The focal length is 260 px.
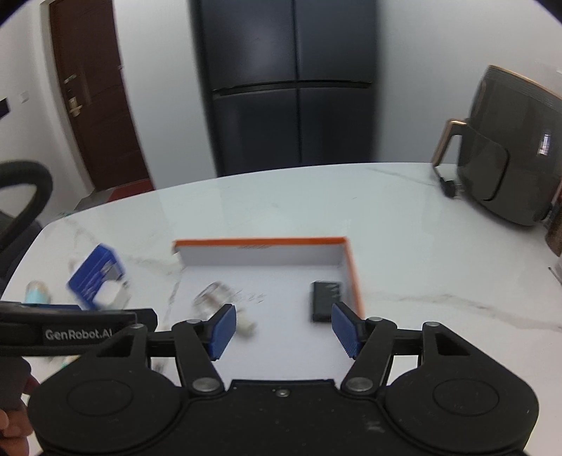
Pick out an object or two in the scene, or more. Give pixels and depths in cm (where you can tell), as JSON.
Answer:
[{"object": "black charger", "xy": [321, 302], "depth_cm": 28.3}, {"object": "white cap", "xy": [246, 325], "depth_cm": 27.5}, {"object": "dark air fryer", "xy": [509, 151]}, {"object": "light-blue tube", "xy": [35, 293]}, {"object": "blue carton", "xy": [93, 277], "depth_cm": 29.2}]

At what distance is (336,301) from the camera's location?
28.4 centimetres

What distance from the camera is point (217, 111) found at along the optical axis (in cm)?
110.0

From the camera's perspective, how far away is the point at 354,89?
1106 millimetres

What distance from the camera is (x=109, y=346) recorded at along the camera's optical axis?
0.232ft

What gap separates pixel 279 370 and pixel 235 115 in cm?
117.8

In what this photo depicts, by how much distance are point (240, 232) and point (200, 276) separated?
0.104 meters

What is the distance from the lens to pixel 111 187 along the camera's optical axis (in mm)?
2093

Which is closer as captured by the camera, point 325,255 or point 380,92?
point 325,255

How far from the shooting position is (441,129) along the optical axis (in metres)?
0.805

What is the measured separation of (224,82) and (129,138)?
133.2 centimetres

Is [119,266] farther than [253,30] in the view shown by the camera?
No

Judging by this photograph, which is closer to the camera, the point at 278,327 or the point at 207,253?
the point at 278,327

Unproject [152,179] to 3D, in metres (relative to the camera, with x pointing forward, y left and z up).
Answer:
(1.236, 0.688, 0.353)

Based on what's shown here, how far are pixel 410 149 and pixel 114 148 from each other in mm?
2260

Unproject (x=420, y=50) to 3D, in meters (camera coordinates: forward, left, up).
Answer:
(0.721, -0.551, 0.787)

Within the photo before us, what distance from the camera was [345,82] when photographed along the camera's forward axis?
109.0cm

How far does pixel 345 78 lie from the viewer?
1.064 metres
